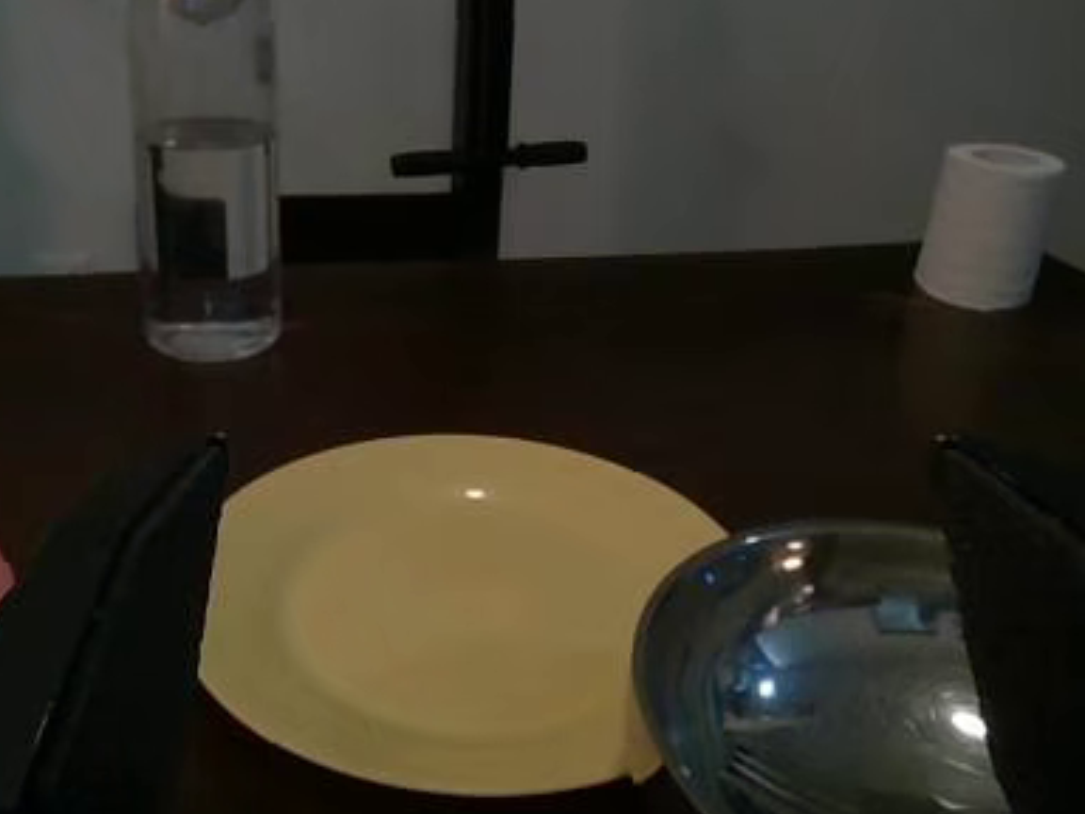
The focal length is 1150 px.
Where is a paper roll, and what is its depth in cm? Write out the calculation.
Pixel: (993, 202)
Endpoints: (967, 305), (1008, 144)
Apparent size = sqrt((1008 - 967)^2 + (305 - 144)^2) = 166 px
Physical size ≈ 10.4 cm
Depth = focal length * physical size / apparent size = 1150 * 10.4 / 166 = 72.0 cm
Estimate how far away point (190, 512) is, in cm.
9.5
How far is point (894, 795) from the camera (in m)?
0.30
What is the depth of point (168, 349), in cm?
59.9
